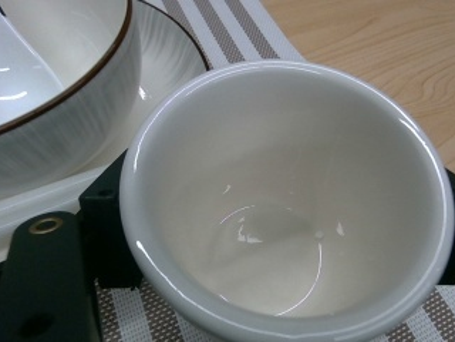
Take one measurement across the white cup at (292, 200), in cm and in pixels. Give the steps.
True size ~ 7.8 cm
Endpoints: (121, 200), (451, 200)
Size in the image = 451 - 121 = 330 px
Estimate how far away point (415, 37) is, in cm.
23.5
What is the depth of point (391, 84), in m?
0.208
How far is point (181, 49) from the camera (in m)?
0.172
